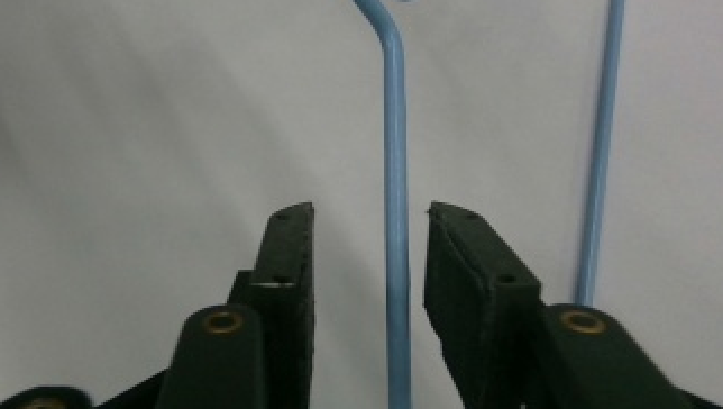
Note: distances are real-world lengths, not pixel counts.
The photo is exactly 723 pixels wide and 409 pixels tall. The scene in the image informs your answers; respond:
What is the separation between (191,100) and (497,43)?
0.369ft

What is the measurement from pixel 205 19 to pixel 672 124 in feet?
0.561

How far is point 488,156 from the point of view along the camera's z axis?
16.6 centimetres

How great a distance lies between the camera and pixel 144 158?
158mm

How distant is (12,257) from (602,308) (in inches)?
7.10

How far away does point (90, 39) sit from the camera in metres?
0.175

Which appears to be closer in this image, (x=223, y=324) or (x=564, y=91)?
(x=223, y=324)

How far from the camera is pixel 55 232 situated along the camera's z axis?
0.147 metres

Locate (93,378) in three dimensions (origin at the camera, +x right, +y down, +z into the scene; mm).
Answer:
(-76, 49, 132)

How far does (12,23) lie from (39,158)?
0.061m

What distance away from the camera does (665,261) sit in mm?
156

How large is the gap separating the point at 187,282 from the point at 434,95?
104 mm

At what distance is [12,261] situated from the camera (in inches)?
5.63

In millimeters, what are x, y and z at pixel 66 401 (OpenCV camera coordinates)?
(-37, 25, 58)

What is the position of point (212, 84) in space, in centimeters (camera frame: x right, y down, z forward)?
(-5.3, -4.3, 17.1)

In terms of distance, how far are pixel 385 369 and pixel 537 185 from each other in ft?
0.254

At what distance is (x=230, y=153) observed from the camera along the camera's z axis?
0.161m

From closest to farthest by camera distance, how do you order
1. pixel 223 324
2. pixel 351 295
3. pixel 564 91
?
pixel 223 324 < pixel 351 295 < pixel 564 91

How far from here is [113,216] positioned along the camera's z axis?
0.150 metres

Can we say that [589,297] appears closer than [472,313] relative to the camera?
No

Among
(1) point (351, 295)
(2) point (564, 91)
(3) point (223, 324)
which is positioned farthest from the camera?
(2) point (564, 91)

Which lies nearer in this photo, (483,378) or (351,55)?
(483,378)

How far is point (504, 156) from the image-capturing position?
0.546ft
